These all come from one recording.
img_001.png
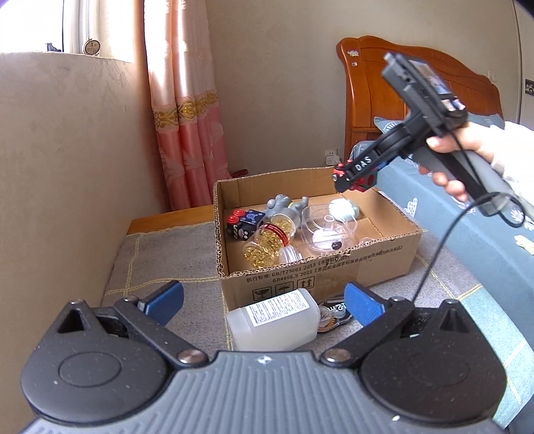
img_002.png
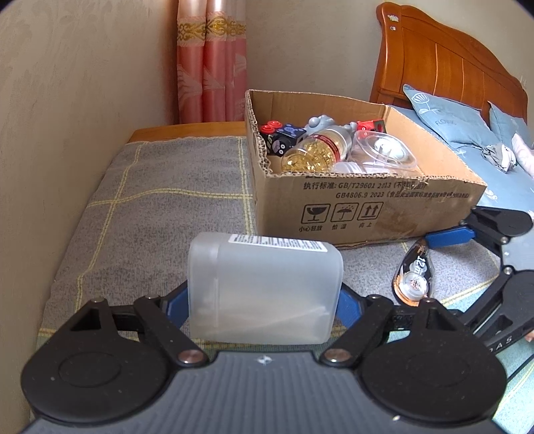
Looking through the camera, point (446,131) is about 84.4cm away.
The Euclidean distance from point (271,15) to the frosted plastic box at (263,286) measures 132.8cm.
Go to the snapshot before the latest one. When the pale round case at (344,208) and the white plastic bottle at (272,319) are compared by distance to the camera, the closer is the white plastic bottle.
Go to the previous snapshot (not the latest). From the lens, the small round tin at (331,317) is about 26.3cm away.
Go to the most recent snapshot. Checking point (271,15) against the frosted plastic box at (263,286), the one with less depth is the frosted plastic box at (263,286).
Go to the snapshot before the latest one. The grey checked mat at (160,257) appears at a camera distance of 37.2cm.
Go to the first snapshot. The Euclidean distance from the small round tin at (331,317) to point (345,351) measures 22.1cm.
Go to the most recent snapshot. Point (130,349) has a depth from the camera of 5.7cm.
